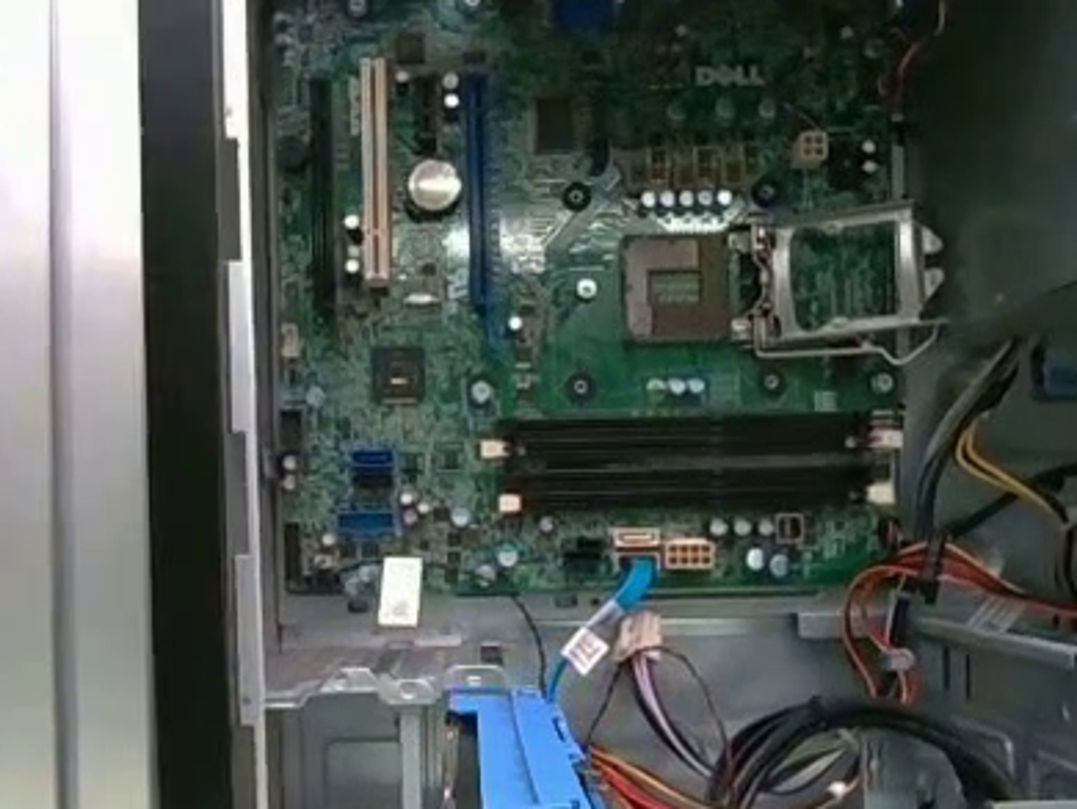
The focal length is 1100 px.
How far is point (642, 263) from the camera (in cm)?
42.6
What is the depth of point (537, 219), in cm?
43.0
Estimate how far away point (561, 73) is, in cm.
42.8
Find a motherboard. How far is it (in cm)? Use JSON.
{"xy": [603, 280], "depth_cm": 42.9}
